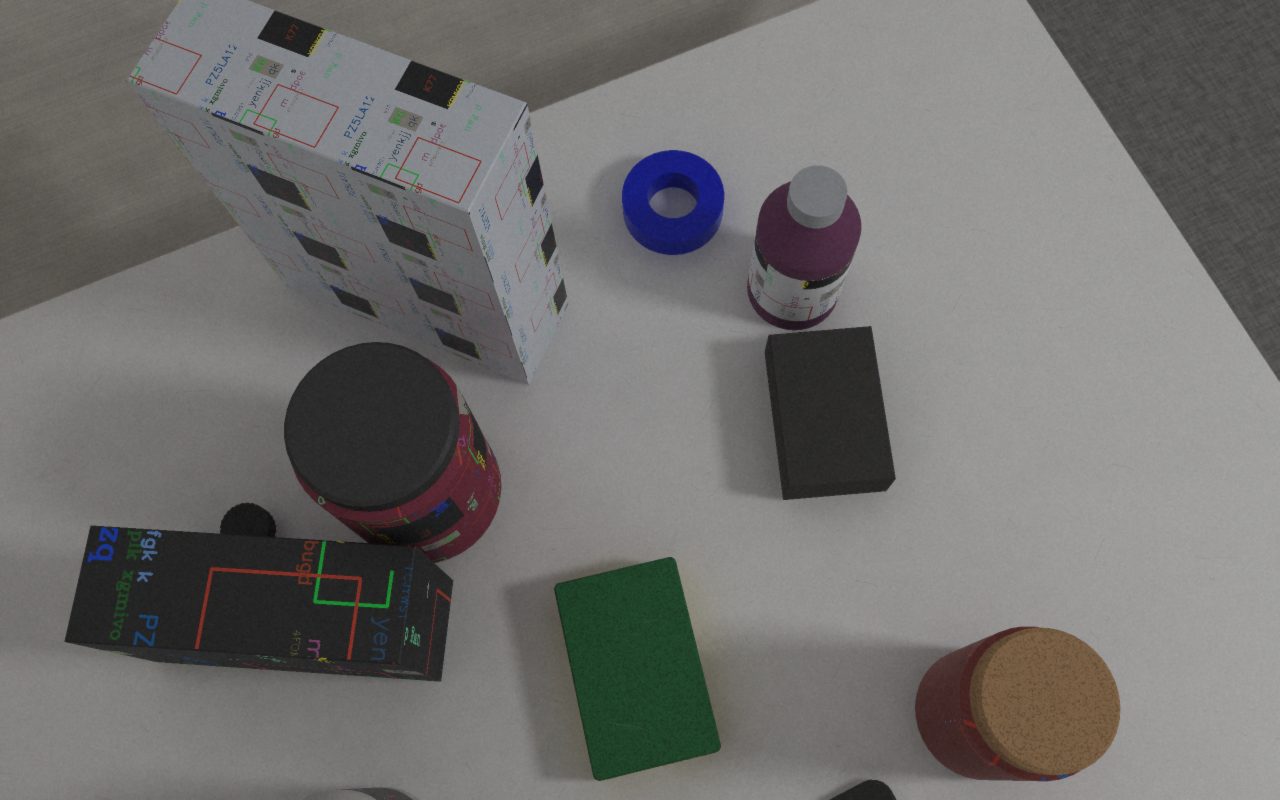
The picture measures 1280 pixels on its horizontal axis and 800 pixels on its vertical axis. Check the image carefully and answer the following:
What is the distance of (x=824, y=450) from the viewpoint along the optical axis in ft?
2.083

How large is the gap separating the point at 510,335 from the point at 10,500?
324 mm

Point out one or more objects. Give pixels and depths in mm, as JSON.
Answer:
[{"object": "jar", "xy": [1019, 706], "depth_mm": 500}]

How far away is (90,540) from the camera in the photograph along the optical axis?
0.553 m

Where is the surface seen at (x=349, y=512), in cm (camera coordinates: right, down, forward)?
(-13.8, 5.4, 53.6)

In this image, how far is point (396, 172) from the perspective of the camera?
1.572 feet

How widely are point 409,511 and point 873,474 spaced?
258 mm

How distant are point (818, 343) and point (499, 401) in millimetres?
194

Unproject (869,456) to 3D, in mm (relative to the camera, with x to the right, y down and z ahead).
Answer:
(129, 32, 633)

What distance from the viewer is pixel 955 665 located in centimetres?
54.9

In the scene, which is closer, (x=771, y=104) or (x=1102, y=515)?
(x=1102, y=515)

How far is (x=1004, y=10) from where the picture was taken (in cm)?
76.1

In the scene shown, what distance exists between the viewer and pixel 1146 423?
0.668 m

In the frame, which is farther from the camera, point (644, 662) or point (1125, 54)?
point (1125, 54)

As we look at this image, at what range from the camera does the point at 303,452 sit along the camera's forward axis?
1.731ft

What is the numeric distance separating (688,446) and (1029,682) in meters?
0.242

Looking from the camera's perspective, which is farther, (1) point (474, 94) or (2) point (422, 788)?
(2) point (422, 788)

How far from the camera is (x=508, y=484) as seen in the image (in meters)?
0.665
